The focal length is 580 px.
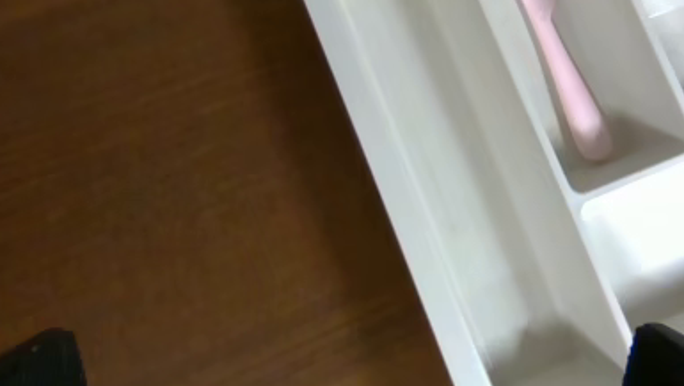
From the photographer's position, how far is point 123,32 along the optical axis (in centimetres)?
35.7

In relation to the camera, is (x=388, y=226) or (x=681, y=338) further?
(x=388, y=226)

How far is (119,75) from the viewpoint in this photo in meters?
0.355

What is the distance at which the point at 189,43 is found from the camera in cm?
35.7

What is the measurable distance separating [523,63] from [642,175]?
0.101 m

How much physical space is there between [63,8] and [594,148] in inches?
13.47

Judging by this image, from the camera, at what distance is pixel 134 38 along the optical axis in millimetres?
357

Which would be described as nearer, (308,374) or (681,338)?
(681,338)

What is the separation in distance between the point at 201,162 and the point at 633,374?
29.2 cm

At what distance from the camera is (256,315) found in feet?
1.129

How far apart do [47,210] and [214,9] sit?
0.158 meters

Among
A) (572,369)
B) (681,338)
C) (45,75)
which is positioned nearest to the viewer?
(681,338)

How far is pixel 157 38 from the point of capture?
1.171ft

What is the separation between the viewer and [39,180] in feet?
1.146

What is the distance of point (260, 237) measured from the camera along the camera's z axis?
13.69 inches

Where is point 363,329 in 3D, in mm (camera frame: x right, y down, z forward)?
(13, 80, 344)

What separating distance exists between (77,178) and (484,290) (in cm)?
25.2

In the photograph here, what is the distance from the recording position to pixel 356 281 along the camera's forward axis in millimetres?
346

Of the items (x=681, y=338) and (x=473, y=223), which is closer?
(x=681, y=338)

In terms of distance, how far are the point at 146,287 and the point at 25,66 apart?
6.12 inches

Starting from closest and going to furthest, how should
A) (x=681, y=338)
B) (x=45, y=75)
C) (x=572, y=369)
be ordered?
(x=681, y=338) < (x=572, y=369) < (x=45, y=75)

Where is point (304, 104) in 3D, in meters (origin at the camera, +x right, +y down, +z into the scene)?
(-0.023, -0.055, 0.354)

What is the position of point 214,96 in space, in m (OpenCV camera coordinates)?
(-0.078, -0.059, 0.354)
